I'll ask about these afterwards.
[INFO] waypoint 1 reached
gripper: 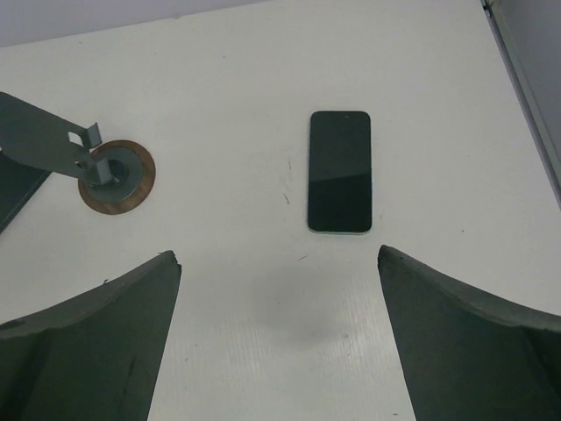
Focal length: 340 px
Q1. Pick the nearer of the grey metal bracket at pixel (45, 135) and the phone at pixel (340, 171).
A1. the grey metal bracket

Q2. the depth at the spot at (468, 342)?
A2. 77 mm

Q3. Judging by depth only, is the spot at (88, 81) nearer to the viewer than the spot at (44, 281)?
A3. no

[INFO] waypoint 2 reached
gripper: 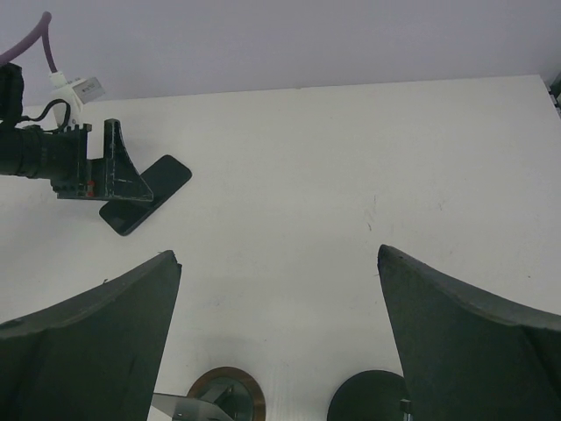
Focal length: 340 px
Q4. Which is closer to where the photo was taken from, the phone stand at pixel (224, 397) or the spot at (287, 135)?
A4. the phone stand at pixel (224, 397)

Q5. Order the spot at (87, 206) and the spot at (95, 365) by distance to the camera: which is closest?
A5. the spot at (95, 365)

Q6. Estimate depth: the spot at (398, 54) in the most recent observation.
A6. 548 mm

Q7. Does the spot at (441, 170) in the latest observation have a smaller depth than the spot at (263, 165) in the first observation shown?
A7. no

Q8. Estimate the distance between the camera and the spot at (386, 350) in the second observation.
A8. 385 mm

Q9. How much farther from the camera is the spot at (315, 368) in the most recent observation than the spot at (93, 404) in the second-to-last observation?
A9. 304 mm

